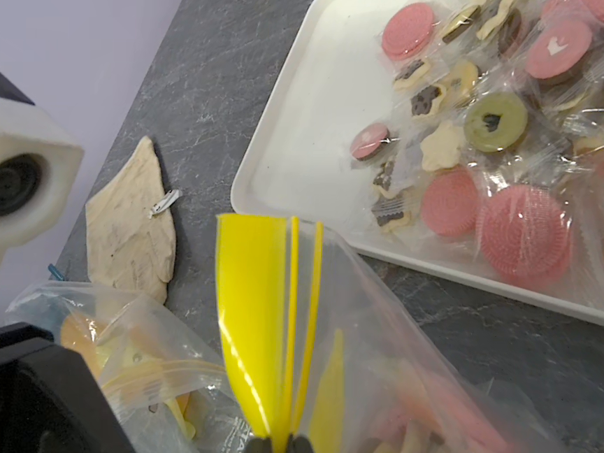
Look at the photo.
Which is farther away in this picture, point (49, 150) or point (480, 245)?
That would be point (480, 245).

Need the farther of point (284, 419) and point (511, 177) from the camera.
Point (511, 177) is further.

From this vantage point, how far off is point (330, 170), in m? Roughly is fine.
I'd estimate 0.37 m.

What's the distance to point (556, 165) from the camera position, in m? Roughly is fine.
About 0.24 m from the camera.

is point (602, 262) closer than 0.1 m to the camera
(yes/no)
No

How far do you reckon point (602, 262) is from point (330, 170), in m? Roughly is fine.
Somewhere around 0.19 m.

